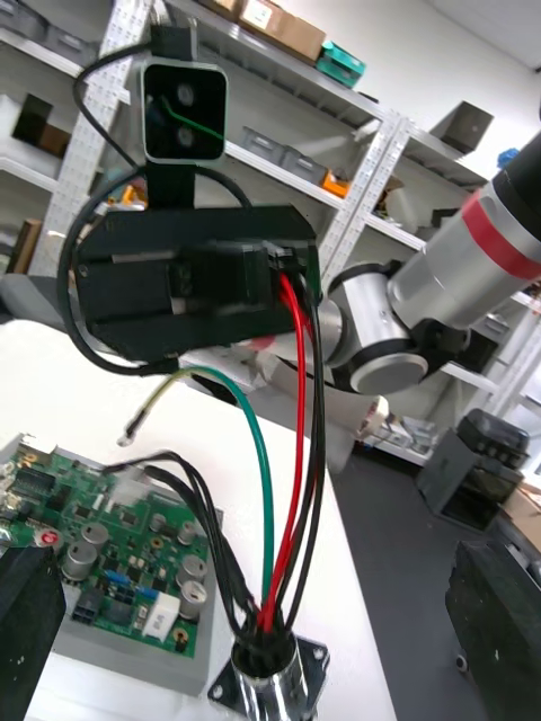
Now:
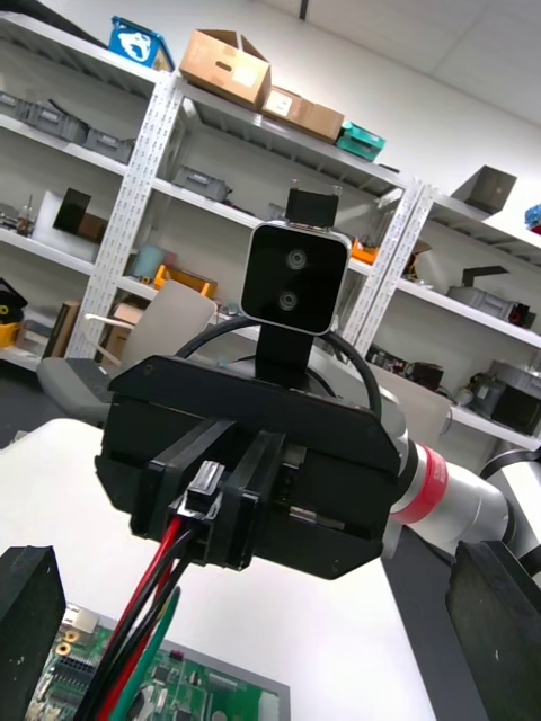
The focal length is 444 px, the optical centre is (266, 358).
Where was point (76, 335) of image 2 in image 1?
[38, 254]
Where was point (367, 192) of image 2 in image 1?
[345, 123]
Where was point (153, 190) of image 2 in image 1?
[121, 103]
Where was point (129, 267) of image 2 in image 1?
[94, 187]
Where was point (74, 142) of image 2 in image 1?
[33, 40]
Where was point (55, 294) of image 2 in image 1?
[16, 212]
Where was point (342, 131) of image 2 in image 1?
[322, 51]
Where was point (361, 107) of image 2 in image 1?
[344, 27]
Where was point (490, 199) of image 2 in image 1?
[466, 138]
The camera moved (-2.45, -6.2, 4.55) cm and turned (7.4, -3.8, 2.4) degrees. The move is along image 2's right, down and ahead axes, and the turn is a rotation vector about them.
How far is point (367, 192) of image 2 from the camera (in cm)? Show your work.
In image 1: (345, 123)
Lens distortion: small
Corrected for the turn = (345, 123) rotated by (-7.4, 3.8, -2.4) degrees = (362, 186)
Shift in y = 186 - 192 = -6 px, too small to triangulate
Estimated depth ~ 268.5 cm
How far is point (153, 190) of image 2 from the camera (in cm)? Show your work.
In image 1: (121, 103)
Lens distortion: small
Corrected for the turn = (121, 103) rotated by (-7.4, 3.8, -2.4) degrees = (152, 183)
Shift in y = 183 - 190 = -7 px, too small to triangulate
Estimated depth ~ 242.2 cm
